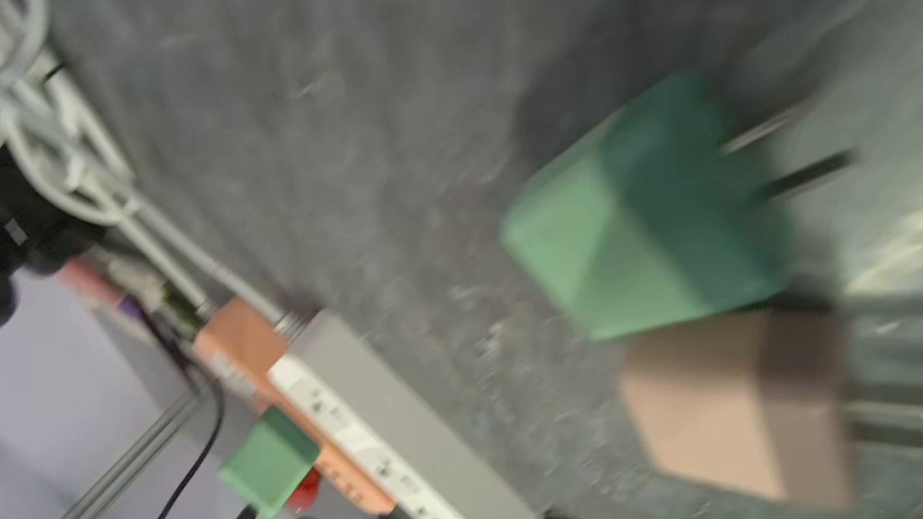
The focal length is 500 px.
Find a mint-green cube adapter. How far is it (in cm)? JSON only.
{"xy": [265, 471], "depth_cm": 28.5}
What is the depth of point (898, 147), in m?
0.090
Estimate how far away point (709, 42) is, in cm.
9.7
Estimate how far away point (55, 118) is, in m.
0.266
